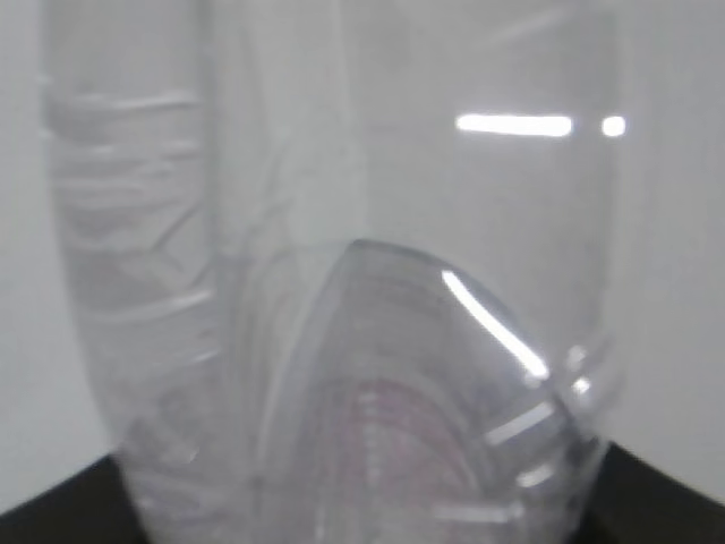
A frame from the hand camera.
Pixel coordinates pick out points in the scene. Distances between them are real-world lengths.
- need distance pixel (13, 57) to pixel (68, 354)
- 19 centimetres.
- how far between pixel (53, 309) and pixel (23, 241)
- 5 centimetres.
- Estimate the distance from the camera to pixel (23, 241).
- 33 centimetres.
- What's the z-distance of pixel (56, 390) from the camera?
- 36 centimetres.
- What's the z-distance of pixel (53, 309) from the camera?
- 36 centimetres.
